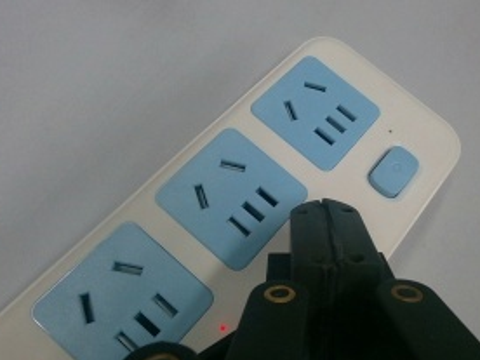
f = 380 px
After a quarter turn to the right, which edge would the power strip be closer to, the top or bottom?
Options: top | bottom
bottom
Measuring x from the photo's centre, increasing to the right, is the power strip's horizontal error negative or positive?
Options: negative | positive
positive
